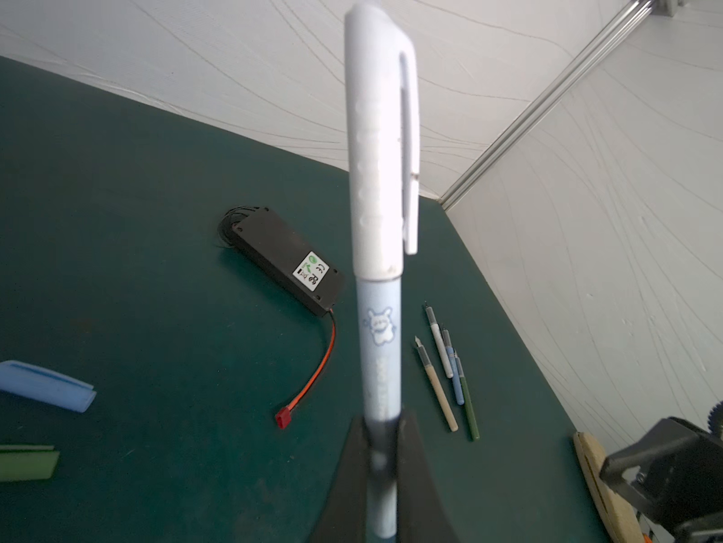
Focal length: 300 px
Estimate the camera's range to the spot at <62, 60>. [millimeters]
357 millimeters

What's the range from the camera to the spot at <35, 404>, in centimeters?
21.0 centimeters

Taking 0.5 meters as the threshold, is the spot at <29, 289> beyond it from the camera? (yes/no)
no

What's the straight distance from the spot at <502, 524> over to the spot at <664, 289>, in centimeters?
49.4 centimeters

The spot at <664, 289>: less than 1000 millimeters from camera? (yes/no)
yes

